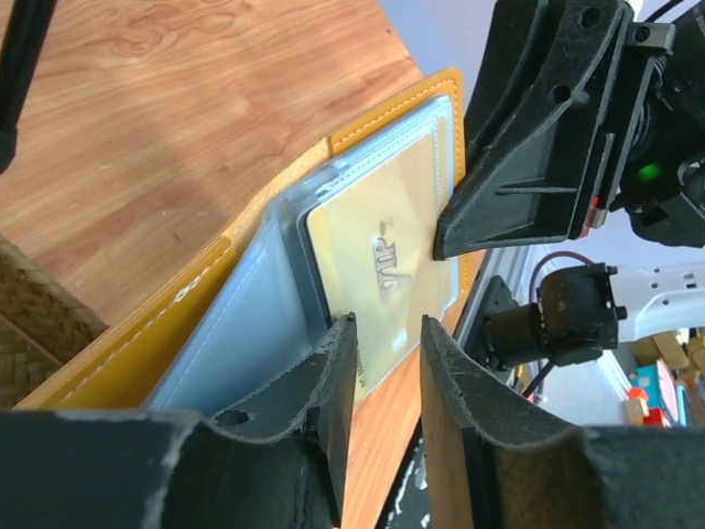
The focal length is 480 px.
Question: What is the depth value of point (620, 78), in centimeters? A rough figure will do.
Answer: 20 cm

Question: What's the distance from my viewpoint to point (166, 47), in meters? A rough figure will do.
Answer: 0.35 m

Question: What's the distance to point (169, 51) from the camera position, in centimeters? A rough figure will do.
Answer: 36 cm

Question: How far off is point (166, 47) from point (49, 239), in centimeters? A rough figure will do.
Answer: 17 cm

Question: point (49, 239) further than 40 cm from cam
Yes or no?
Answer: no

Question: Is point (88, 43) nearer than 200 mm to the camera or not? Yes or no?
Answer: no

